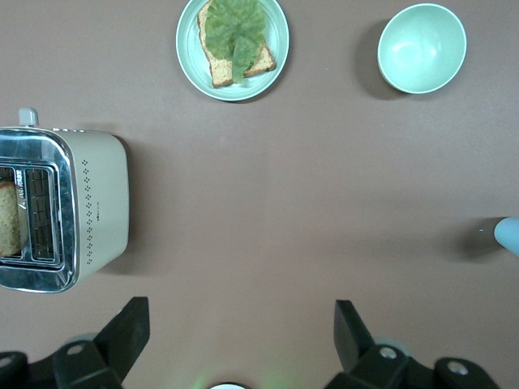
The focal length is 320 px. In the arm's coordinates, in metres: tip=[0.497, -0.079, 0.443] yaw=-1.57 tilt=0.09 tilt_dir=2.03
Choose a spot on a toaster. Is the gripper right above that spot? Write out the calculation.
Toaster: pixel (66, 198)
Spot straight below the gripper: (275, 200)
Gap right in the picture ≈ -0.300 m
Gap up in the picture ≈ 0.028 m
Picture right, in the arm's axes = (cos(yaw), sin(yaw)) = (cos(-1.57), sin(-1.57)) = (0.001, -1.000)
Picture up, in the arm's axes = (-sin(yaw), cos(yaw)) = (1.000, 0.001)
Move = gap right · picture right + gap up · picture up = -0.300 · (0.001, -1.000) + 0.028 · (1.000, 0.001) = (0.028, 0.300) m
New position = tip + move = (0.497, -0.079) + (0.028, 0.300) = (0.525, 0.221) m
Length of the move = √(0.028² + 0.300²) = 0.301 m
Lined up (within 0.02 m)? 0.301 ≥ 0.02, so no
